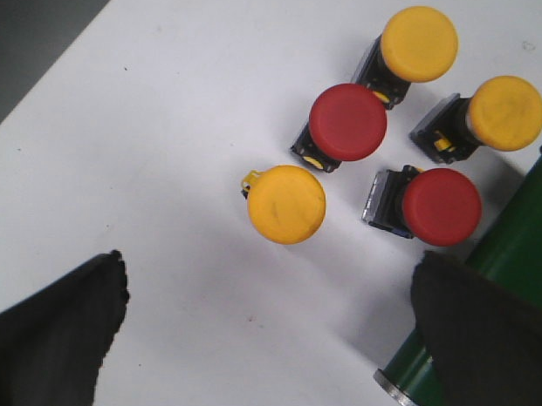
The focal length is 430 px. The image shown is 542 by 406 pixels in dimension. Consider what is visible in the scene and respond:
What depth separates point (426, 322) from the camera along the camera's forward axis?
0.099 metres

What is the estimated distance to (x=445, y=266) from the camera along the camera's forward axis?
3.72 inches

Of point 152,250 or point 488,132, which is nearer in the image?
point 488,132

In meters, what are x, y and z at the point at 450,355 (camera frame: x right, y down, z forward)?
(0.037, 0.031, 0.089)

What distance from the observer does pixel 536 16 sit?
288 millimetres

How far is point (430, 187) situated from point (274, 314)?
129 millimetres

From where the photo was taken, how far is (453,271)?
92 millimetres

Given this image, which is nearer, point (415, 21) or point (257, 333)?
point (415, 21)

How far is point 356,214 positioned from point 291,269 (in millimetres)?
55

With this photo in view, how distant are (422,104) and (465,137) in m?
0.055

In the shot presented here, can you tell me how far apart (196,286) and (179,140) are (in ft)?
0.305

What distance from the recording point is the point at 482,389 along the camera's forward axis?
0.079 meters

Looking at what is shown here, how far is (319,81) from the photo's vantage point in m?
0.278

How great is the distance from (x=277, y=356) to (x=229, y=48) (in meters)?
0.200

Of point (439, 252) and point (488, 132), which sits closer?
point (488, 132)

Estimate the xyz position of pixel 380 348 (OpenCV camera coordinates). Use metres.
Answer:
(0.071, 0.094, 0.282)

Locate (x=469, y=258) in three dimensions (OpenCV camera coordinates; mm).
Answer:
(103, 29, 225)

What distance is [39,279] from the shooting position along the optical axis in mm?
267

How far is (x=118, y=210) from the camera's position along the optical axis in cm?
27.0

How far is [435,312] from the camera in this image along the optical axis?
0.314 ft

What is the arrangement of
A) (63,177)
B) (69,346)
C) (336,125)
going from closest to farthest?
1. (69,346)
2. (336,125)
3. (63,177)

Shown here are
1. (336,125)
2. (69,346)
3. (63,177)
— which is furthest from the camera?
(63,177)

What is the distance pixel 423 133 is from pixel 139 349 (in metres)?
0.221
